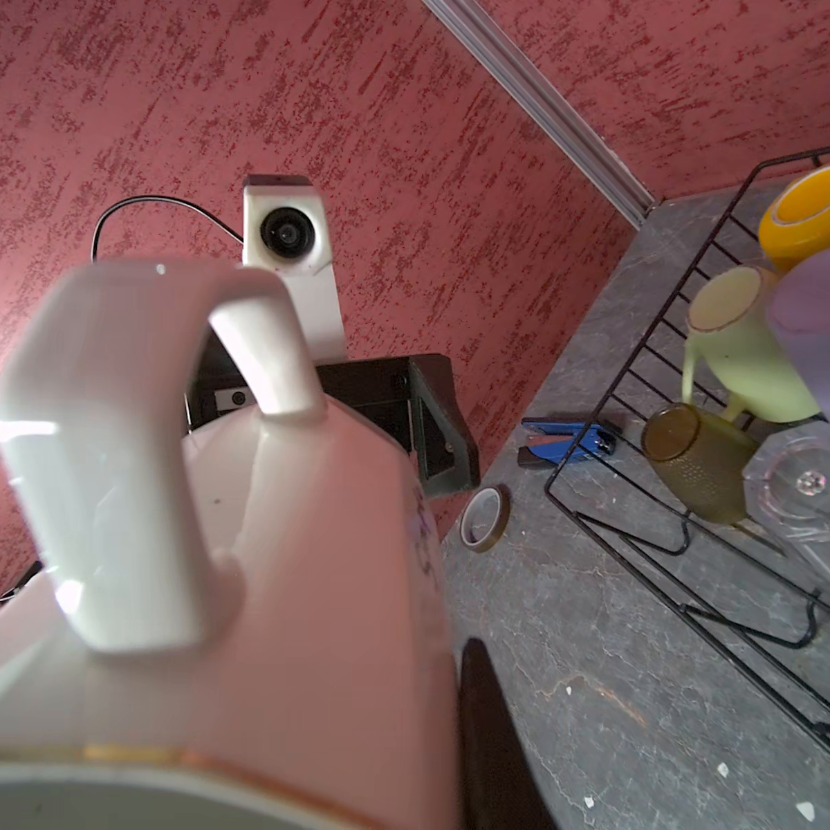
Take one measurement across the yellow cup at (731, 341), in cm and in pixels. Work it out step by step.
Actual span ≈ 10.8 cm
Opposite edges: (712, 280), (754, 414)
Span in pixels = √((754 − 712)² + (414 − 280)²) = 140 px
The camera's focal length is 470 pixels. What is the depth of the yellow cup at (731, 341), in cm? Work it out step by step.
Depth = focal length × actual span ÷ span in pixels = 470 × 10.8 ÷ 140 = 36.3 cm
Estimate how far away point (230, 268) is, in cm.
6.5
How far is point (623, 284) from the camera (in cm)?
68.9
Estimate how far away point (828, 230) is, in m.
0.31
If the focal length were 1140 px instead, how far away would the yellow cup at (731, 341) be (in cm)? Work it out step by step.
Depth = focal length × actual span ÷ span in pixels = 1140 × 10.8 ÷ 140 = 87.9 cm
